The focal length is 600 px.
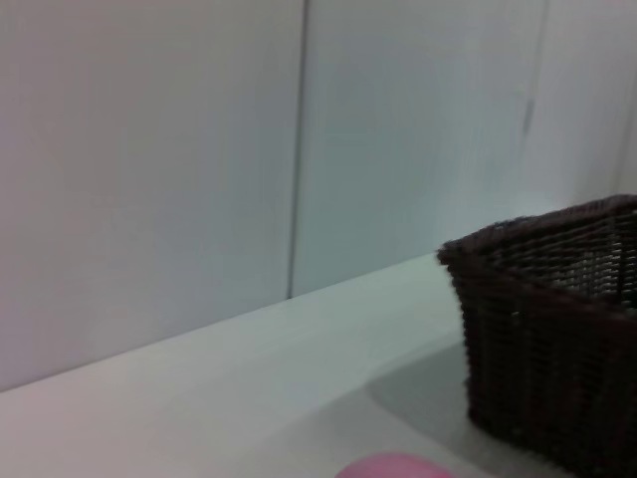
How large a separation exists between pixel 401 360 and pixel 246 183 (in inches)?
7.38

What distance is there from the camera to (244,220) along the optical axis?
1.626 ft

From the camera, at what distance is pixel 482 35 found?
24.98 inches

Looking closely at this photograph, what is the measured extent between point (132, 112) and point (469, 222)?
1.536 feet

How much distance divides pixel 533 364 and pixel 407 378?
120mm

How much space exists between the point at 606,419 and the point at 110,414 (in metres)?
0.295

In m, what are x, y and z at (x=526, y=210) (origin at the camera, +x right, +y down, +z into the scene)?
(0.294, -0.043, 0.837)

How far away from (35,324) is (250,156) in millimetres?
195

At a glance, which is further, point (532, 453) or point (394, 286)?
point (394, 286)

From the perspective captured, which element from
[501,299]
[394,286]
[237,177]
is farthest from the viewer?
[394,286]

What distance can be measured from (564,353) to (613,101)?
2.333 feet

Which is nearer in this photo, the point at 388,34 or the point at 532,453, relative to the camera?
the point at 532,453

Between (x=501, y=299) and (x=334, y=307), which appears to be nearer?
(x=501, y=299)

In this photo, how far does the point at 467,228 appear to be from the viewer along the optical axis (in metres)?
0.747

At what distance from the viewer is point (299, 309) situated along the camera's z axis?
1.817 feet

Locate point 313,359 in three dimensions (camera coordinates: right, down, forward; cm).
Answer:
(0.1, 9.2, 47.1)

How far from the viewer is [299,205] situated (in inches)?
20.98

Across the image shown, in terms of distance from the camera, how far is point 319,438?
380 mm

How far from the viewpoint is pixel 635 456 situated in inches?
13.39

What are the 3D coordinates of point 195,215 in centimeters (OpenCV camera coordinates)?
(-8.8, -2.0, 46.0)

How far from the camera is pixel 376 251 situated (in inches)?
24.99

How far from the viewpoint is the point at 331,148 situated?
0.538 m

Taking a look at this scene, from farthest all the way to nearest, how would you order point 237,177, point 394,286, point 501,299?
point 394,286, point 237,177, point 501,299
